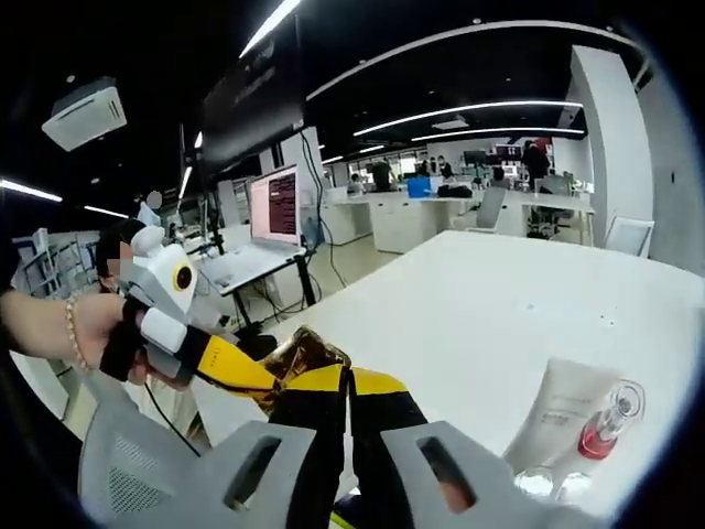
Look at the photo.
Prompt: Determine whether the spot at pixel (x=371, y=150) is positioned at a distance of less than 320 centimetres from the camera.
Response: no

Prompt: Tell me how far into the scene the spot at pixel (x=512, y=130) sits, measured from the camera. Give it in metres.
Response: around 3.656 metres

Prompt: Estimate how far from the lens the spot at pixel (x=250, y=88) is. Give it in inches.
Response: around 18.3 inches

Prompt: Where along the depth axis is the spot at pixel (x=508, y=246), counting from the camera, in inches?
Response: around 29.9 inches

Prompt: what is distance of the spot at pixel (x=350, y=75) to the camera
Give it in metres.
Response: around 2.572 metres

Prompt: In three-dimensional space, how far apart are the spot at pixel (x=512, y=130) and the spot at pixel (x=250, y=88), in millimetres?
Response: around 5737 millimetres

